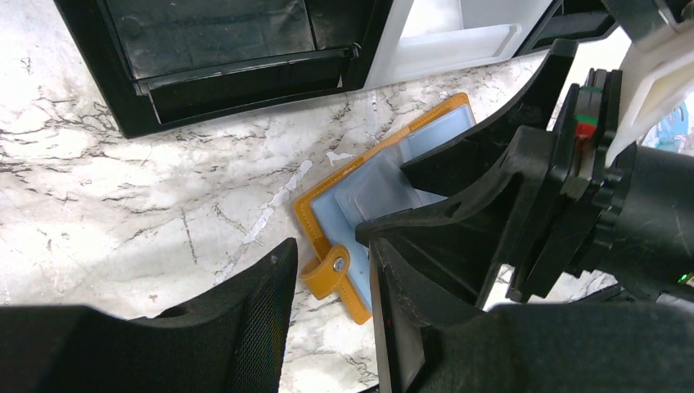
I want to know how far the spot at 588,217 is from the camera. Reply in plain English.
Around 12 cm.
Work out how far the spot at 588,217 is from the spot at 136,160. Reply in plain English.
About 20 cm, straight-line.
How far is the spot at 180,104 from where the picture was taken? Reply in plain English.
That's 15 cm.
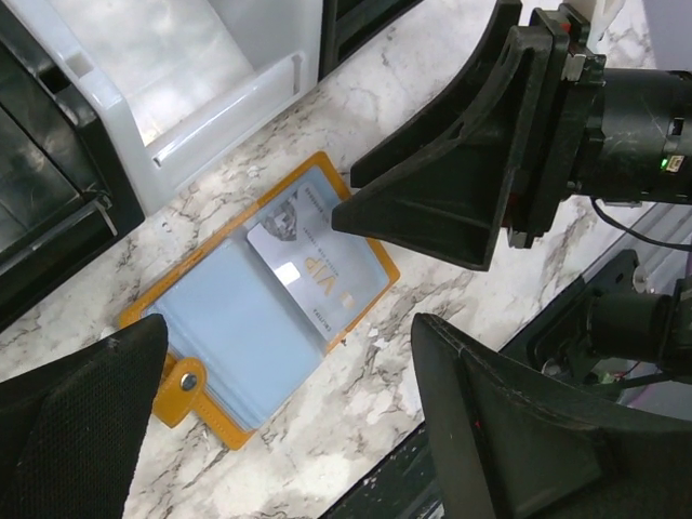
I want to know how far the spot at 64,443 is from the camera. Reply in plain English.
Around 8 cm.
Work out how far the spot at 266,362 is from the spot at 650,234. Reply in plain English.
About 49 cm, straight-line.
How far is the spot at 216,431 from where the picture was taken? Reply in plain English.
That's 25 cm.
